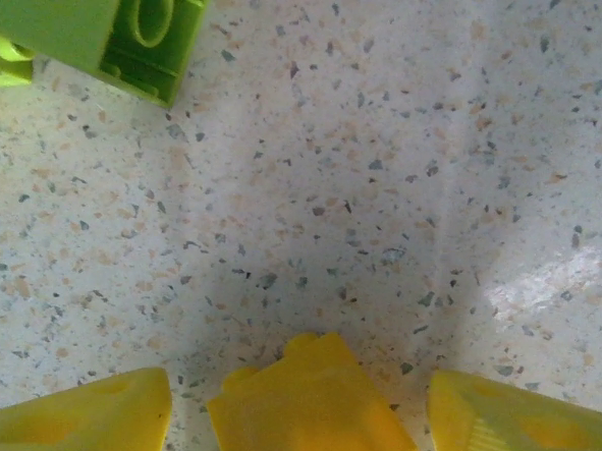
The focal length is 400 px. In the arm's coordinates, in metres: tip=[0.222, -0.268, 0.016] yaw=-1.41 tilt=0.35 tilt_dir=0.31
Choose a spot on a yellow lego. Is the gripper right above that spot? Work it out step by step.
Yellow lego: at (308, 433)
Spot straight below the gripper: (297, 389)
Gap right in the picture ≈ 0.003 m
Gap up in the picture ≈ 0.002 m
Picture right, in the arm's axes = (cos(yaw), sin(yaw)) = (cos(-1.41), sin(-1.41)) = (0.160, -0.987)
Picture up, in the arm's axes = (-sin(yaw), cos(yaw)) = (0.987, 0.160)
Move = gap right × picture right + gap up × picture up = 0.003 × (0.160, -0.987) + 0.002 × (0.987, 0.160) = (0.002, -0.003) m
Goal = tip + move = (0.222, -0.268) + (0.002, -0.003) = (0.224, -0.271) m
Distance to move = √(0.002² + (-0.003)²) = 0.004 m
Lined up (within 0.02 m)? 0.004 < 0.02, so yes
